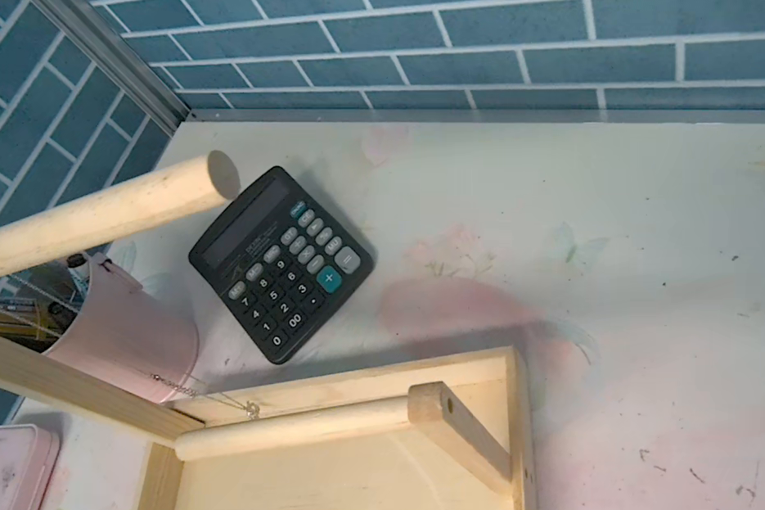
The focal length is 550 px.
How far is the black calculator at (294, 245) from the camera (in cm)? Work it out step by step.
Real size ≈ 12.2 cm
Edge pixels: (230, 310), (330, 210)
Apparent size = √((330 − 230)² + (310 − 210)²) = 141 px
Depth = focal length × real size ÷ apparent size = 550 × 12.2 ÷ 141 = 47.6 cm
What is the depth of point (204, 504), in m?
0.440
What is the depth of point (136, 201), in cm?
20.5
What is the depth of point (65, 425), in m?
0.539
